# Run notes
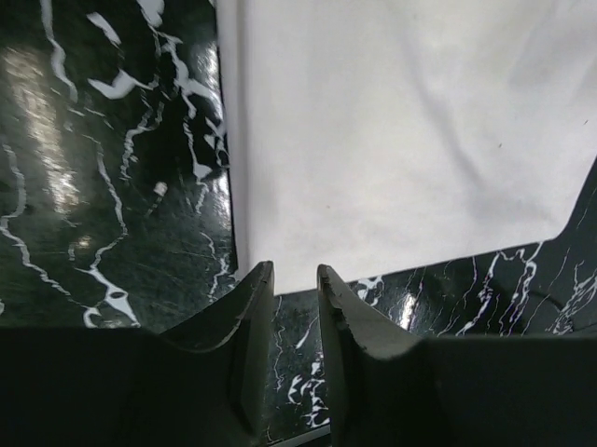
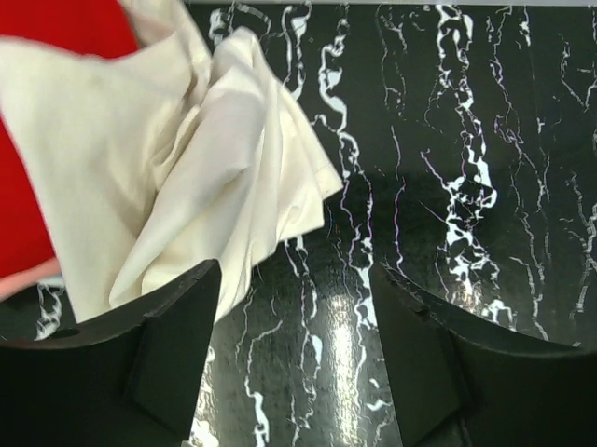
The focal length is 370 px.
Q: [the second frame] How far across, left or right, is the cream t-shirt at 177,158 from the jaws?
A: Close to 3.0 inches left.
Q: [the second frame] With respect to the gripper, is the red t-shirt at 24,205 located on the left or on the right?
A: From what I can see, left.
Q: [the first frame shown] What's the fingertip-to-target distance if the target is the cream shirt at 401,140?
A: Roughly 4.2 inches.
